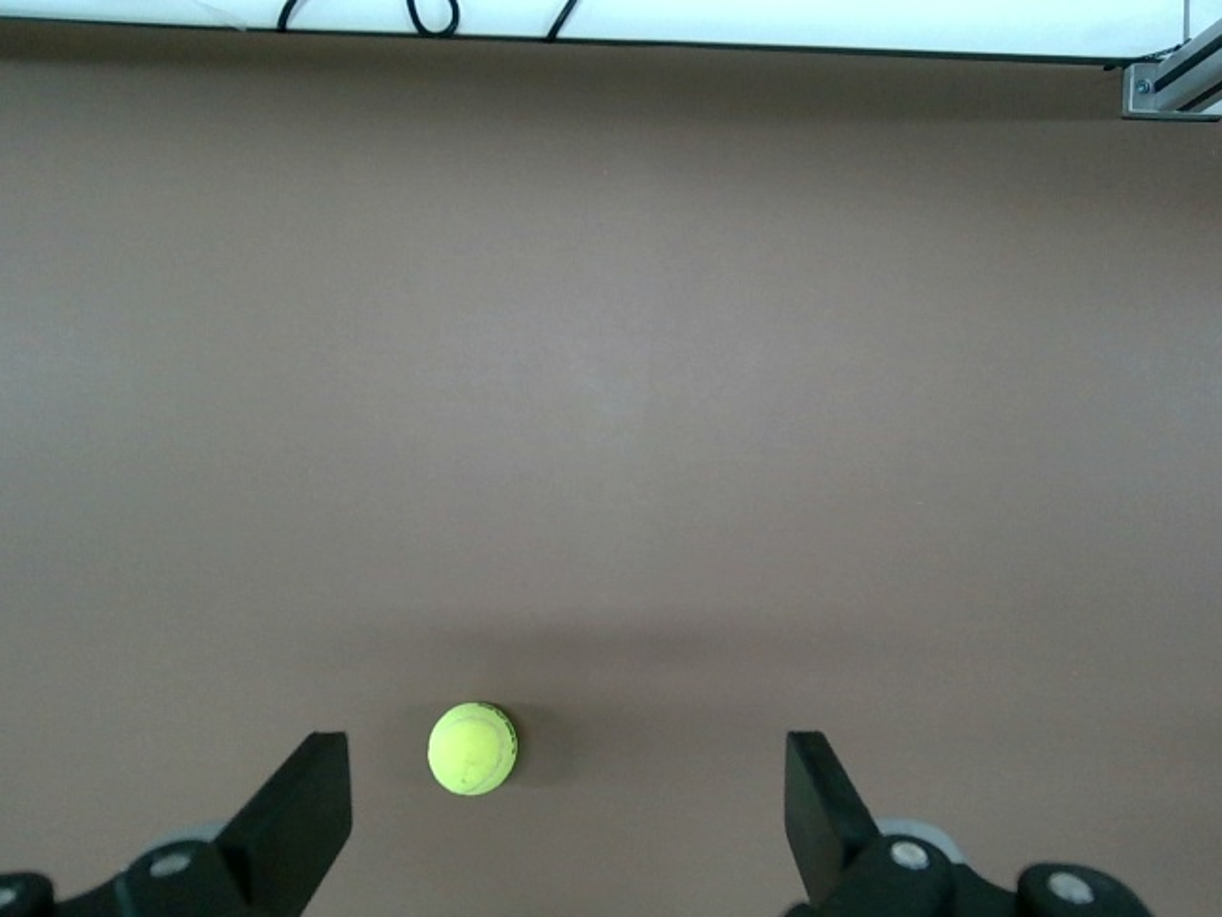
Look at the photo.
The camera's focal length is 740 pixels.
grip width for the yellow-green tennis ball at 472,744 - 7 centimetres
